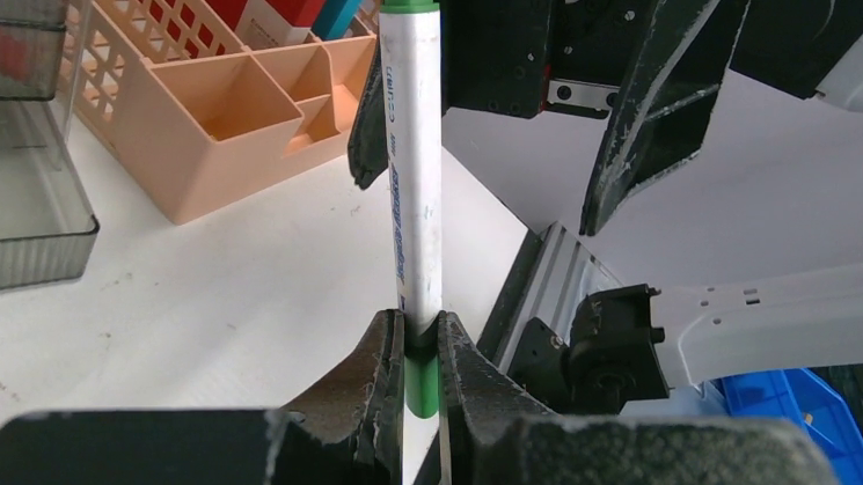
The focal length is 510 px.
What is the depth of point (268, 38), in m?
0.404
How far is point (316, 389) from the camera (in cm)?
8.9
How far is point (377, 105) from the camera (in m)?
0.162
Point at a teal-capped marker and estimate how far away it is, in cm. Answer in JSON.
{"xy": [409, 8], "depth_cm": 10.0}
